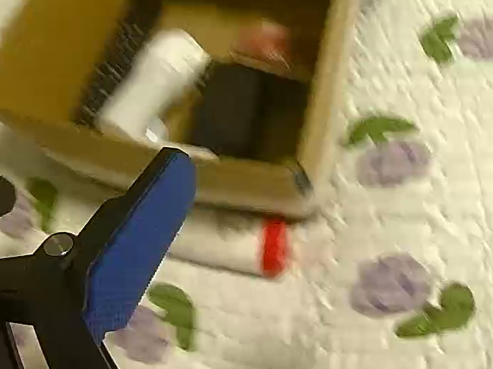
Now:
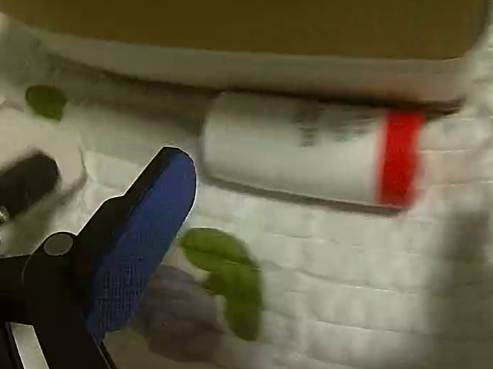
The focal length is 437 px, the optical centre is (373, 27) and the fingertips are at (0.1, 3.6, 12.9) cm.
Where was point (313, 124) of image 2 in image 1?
[224, 225]
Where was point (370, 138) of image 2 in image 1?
[256, 234]
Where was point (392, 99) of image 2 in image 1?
[268, 213]
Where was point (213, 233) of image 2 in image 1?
[166, 286]
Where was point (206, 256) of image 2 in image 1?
[161, 299]
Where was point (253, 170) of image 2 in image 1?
[191, 249]
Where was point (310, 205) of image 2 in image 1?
[224, 271]
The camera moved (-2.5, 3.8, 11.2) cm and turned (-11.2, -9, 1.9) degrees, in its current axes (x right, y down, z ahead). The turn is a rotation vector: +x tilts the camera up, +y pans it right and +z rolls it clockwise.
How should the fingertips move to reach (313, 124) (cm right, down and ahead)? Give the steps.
Same point in image 1: (224, 225)
Lens distortion: too large to triangulate
Depth ~ 14.2 cm
Right of the camera = (x - centre x) * depth / focal length = (313 - 373) * 14.2 / 437 = -1.9 cm
Down from the camera = (y - centre y) * depth / focal length = (124 - 27) * 14.2 / 437 = 3.2 cm
From the fingertips = (right, down, depth) - fingertips = (-1.9, 3.2, 14.2) - (0.1, 3.6, 12.9) = (-2.0, -0.4, 1.3) cm
Is that point where the fingertips would close? maybe
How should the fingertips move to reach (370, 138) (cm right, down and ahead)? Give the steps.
Same point in image 1: (256, 234)
Lens distortion: too large to triangulate
Depth ~ 13.7 cm
Right of the camera = (x - centre x) * depth / focal length = (370 - 373) * 13.7 / 437 = -0.1 cm
Down from the camera = (y - centre y) * depth / focal length = (138 - 27) * 13.7 / 437 = 3.5 cm
From the fingertips = (right, down, depth) - fingertips = (-0.1, 3.5, 13.7) - (0.1, 3.6, 12.9) = (-0.2, -0.1, 0.8) cm
Is that point where the fingertips would close? maybe
